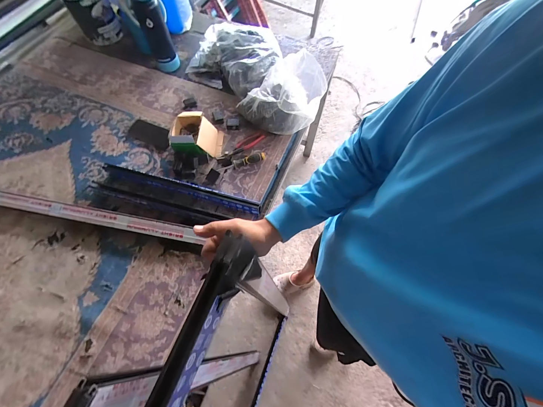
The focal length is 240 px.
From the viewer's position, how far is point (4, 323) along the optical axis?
0.616 m

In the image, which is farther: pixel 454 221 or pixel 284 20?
pixel 284 20

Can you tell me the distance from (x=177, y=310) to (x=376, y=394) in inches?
43.77

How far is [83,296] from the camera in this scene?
64.7cm

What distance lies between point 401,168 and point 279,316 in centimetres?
119.5

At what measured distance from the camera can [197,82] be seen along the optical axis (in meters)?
0.986

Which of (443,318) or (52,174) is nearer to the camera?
(443,318)

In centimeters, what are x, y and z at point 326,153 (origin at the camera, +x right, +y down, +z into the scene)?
(39.3, -35.9, 172.8)

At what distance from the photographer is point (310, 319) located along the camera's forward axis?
1.303 meters

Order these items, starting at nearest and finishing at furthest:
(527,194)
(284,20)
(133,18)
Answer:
(527,194), (133,18), (284,20)

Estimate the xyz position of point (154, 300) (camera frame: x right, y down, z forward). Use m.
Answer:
(-0.312, 0.261, 0.646)

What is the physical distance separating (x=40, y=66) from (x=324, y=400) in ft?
6.427

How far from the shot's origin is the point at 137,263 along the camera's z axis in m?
0.686

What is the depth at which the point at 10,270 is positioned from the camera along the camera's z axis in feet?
2.197

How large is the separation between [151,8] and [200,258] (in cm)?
82.8

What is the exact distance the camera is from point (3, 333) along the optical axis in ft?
1.994

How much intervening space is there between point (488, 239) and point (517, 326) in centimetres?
6.1

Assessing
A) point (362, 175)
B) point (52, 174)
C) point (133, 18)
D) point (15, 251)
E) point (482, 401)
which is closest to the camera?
point (482, 401)

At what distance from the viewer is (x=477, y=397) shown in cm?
19.8

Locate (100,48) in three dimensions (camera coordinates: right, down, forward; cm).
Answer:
(-75.6, -68.5, 107.1)

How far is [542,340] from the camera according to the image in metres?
0.160

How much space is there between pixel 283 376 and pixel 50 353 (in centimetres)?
99.1

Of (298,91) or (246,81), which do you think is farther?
(246,81)
